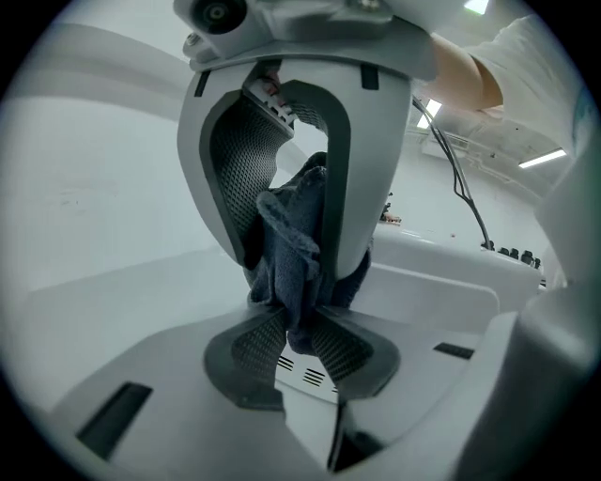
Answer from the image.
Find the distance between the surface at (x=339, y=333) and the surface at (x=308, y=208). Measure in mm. 67 mm
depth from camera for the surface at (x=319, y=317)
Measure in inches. 2.7 in
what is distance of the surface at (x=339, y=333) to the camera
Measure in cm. 5.5 cm
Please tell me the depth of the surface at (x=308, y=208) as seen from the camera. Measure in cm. 8.1 cm
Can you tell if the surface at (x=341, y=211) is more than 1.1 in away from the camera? Yes
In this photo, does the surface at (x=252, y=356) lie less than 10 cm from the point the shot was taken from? Yes
